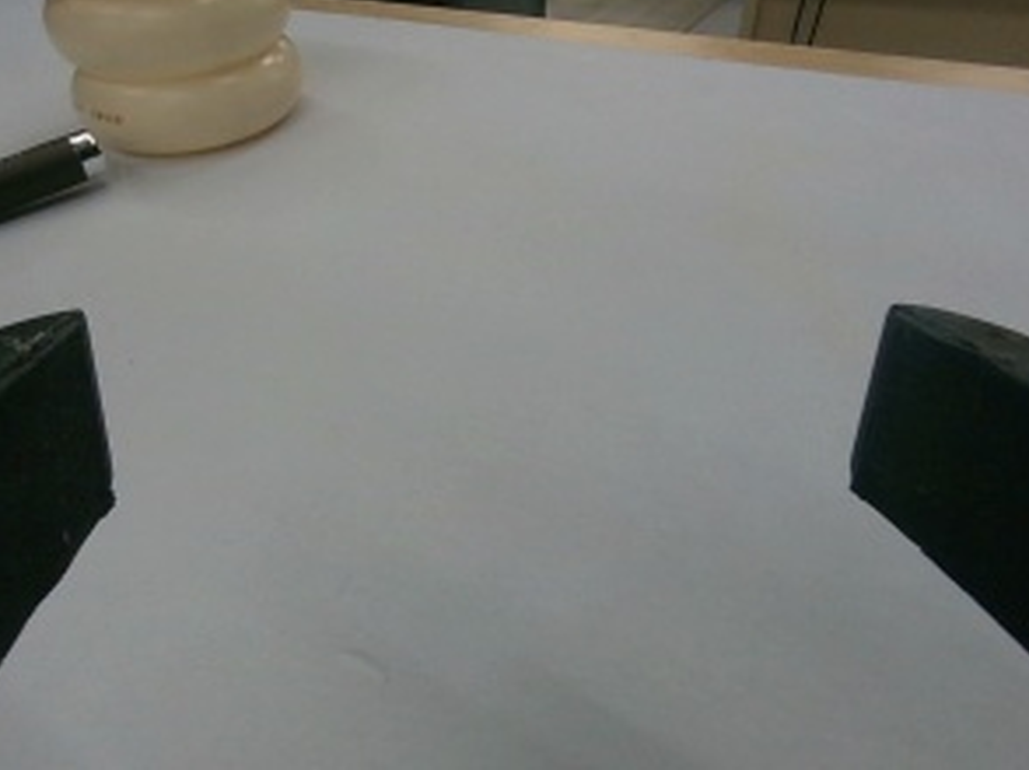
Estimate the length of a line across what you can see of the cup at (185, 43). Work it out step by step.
Physical span ≈ 9.6 cm
Edges: (54, 43), (292, 43)
Apparent span = 292 - 54 = 238 px
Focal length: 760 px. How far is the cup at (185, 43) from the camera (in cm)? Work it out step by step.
Depth = focal length · physical span / apparent span = 760 · 9.6 / 238 = 30.7 cm
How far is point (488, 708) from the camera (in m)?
0.132
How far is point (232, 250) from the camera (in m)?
0.263
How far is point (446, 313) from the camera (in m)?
0.225
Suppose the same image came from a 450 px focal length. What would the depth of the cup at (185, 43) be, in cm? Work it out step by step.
Depth = focal length · physical span / apparent span = 450 · 9.6 / 238 = 18.2 cm
